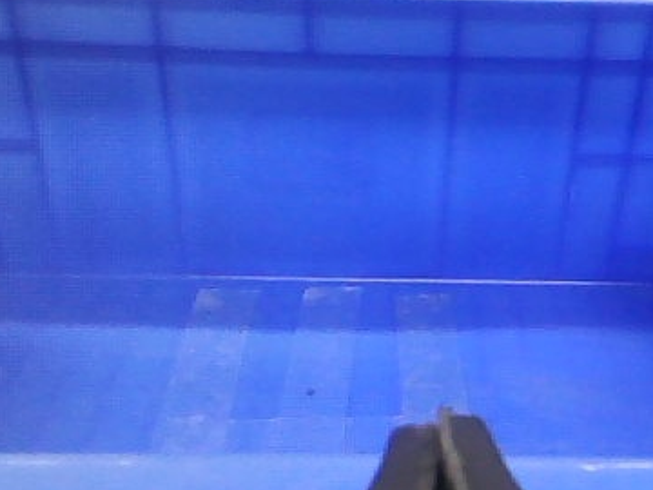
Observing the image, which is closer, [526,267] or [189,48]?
[189,48]

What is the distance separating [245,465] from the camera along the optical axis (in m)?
0.150

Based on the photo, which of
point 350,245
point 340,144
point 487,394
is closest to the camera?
point 487,394

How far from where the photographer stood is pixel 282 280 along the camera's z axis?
0.474 meters

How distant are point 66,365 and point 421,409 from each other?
6.38 inches

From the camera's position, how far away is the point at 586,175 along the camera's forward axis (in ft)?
1.412

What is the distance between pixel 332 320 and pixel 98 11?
0.177 metres

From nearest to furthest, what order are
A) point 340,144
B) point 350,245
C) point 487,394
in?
1. point 487,394
2. point 340,144
3. point 350,245

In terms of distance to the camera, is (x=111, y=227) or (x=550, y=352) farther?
(x=111, y=227)

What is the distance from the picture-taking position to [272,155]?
437 mm

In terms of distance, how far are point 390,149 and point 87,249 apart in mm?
164

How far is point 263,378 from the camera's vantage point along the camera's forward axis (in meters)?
0.407

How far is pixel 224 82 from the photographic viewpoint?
42.0 cm

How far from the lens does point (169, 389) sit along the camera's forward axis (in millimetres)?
403

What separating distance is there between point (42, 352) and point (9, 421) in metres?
0.047

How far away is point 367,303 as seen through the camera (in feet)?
1.496

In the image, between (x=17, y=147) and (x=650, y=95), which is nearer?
(x=650, y=95)

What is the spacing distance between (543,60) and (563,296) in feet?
0.413

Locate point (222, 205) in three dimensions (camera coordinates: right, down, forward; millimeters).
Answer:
(-51, -19, 454)

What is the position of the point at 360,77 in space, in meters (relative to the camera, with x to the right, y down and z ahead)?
(0.016, -0.078, 0.414)

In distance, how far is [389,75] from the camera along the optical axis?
41.2cm

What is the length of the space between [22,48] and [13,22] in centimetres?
1.2

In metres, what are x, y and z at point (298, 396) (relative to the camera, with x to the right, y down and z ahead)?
(-0.012, 0.067, 0.395)
